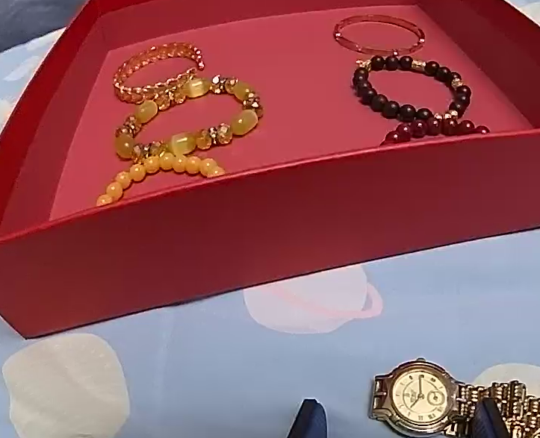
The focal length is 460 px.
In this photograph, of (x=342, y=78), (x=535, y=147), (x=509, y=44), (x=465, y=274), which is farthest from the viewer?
(x=342, y=78)

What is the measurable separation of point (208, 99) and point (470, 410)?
198 mm

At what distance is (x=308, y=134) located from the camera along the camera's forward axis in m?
0.21

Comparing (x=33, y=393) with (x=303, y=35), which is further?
(x=303, y=35)

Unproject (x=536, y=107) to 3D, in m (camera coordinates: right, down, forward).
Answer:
(0.124, -0.059, 0.192)

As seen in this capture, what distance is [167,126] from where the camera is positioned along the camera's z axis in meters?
0.23

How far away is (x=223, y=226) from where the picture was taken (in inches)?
5.13

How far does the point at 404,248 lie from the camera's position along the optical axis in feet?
0.49

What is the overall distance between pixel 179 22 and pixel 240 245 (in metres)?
0.24

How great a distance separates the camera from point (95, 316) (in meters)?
0.15

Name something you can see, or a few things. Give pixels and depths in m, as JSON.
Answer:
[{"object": "red tray", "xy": [293, 224], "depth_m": 0.134}, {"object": "gold watch", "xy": [456, 403], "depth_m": 0.112}]

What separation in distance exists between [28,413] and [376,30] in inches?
11.28

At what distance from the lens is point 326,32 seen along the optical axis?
0.944 feet

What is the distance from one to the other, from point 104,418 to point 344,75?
0.669 feet

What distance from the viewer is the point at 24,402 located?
136 mm

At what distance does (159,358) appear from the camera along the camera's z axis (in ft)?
0.46

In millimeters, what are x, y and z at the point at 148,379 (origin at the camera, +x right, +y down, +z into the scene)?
(-41, 48, 136)

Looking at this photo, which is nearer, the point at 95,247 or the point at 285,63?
the point at 95,247
